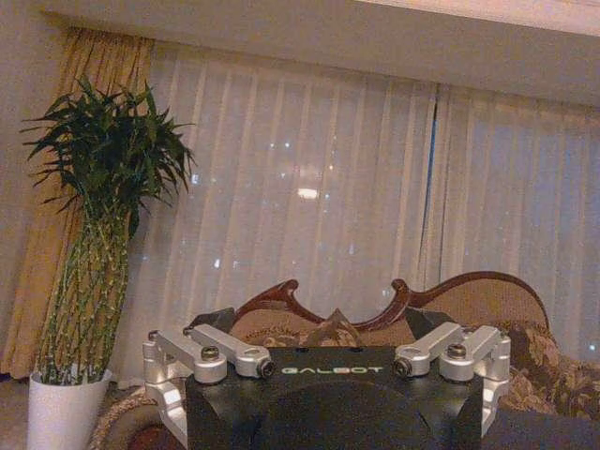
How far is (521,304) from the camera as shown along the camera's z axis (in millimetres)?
1914

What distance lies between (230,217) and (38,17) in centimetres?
168.1

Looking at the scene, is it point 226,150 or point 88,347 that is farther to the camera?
point 226,150

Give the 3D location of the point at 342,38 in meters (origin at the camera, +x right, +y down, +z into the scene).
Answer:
(0.241, -1.106, 2.129)

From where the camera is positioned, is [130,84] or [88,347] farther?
[130,84]

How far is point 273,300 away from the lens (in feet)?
6.309

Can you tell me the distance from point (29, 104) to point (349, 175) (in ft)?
6.835

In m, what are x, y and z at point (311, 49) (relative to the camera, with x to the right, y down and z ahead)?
(0.066, -1.122, 2.286)

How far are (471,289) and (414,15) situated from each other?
4.648 ft

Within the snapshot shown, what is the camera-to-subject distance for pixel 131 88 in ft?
8.116

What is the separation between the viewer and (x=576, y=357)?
251.8 centimetres

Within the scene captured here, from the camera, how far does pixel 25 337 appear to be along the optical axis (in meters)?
2.301

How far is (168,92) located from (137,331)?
1681mm

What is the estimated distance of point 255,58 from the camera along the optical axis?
8.736 ft

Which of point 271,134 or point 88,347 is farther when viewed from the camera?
point 271,134

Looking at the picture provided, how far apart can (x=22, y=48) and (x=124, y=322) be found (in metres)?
1.766

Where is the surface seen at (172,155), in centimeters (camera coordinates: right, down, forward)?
(-65.2, -37.7, 186.3)

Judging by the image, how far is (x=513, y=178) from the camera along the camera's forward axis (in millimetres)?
2682

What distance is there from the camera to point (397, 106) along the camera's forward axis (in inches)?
105.08

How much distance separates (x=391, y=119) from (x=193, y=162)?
143.7 cm

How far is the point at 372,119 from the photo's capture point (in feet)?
8.698
